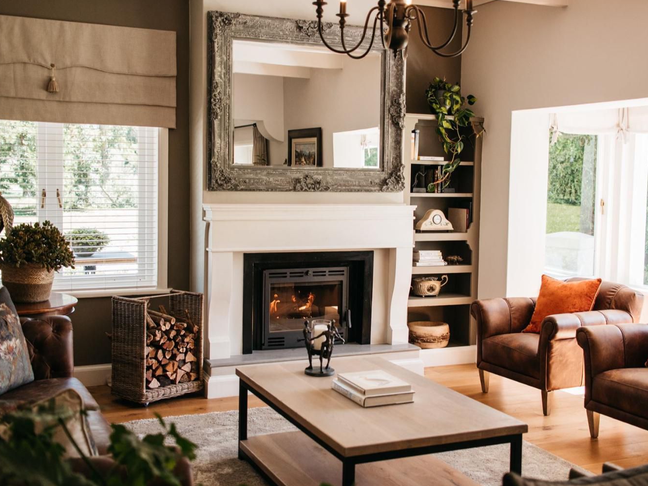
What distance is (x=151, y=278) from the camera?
5.42 meters

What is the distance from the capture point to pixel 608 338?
416cm

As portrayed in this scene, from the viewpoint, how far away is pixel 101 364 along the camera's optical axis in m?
5.26

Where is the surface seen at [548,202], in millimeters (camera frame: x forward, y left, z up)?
(6800, -2032, 363)

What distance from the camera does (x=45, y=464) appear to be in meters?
1.02

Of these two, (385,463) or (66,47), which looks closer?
(385,463)

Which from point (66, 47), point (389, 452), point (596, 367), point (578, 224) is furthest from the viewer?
point (578, 224)

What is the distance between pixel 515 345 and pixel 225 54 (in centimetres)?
267

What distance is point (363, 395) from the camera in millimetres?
3293

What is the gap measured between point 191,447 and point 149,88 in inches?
171

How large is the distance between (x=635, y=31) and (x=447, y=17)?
176 cm

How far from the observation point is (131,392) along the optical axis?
15.6 ft

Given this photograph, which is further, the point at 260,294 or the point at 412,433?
the point at 260,294

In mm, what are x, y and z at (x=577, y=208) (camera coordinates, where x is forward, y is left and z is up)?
(6801, -2288, 315)

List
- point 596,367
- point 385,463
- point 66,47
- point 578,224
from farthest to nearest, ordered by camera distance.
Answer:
point 578,224
point 66,47
point 596,367
point 385,463

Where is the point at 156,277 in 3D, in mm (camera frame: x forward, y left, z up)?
(5414, 1190, -244)

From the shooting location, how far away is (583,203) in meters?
6.79

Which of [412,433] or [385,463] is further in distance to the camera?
[385,463]

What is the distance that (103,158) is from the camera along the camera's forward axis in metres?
5.23

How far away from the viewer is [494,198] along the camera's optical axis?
5917 millimetres

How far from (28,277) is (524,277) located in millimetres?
3637

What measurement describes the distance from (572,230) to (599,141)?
32.5 inches

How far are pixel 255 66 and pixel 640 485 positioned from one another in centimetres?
410
